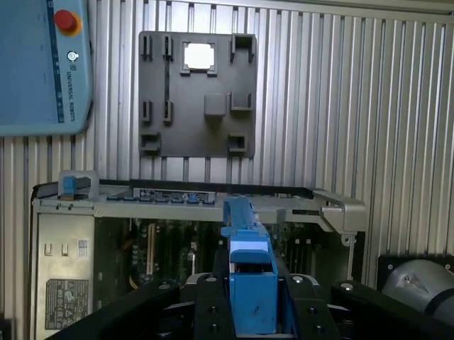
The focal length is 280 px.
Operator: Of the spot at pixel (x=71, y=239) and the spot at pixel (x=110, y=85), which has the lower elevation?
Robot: spot at pixel (x=110, y=85)
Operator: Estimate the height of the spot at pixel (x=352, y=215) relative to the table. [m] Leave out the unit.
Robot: 0.167
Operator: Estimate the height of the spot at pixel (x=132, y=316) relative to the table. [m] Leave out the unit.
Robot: 0.424
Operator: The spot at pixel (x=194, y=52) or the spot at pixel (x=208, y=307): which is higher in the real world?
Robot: spot at pixel (x=208, y=307)
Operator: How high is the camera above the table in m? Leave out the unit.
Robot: 0.508
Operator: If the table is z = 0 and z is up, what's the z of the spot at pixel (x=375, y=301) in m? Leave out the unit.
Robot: 0.423
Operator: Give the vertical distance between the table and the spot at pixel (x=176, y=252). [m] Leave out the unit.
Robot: 0.016
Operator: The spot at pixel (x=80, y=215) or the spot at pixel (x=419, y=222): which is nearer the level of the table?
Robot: spot at pixel (x=419, y=222)
